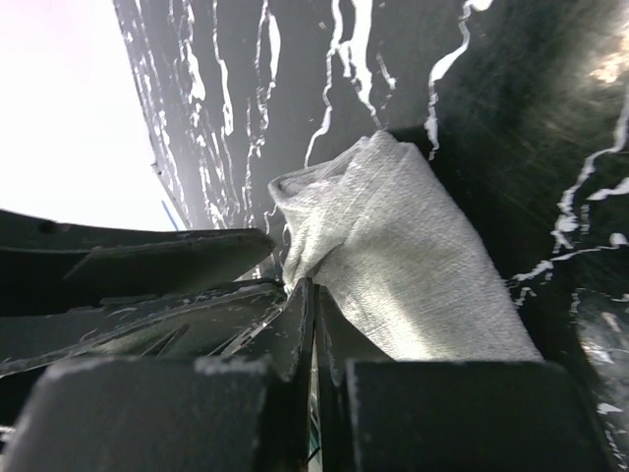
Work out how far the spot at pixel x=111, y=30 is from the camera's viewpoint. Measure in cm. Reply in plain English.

That's 47.2 centimetres.

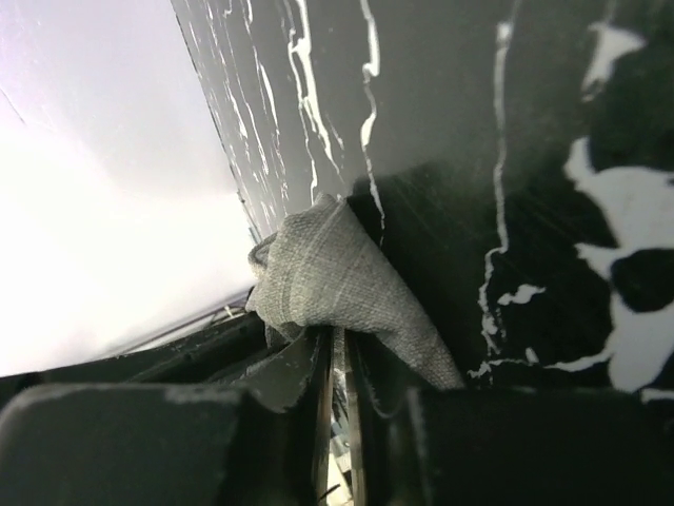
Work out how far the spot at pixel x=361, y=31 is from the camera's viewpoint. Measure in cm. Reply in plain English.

That's 7.7 centimetres.

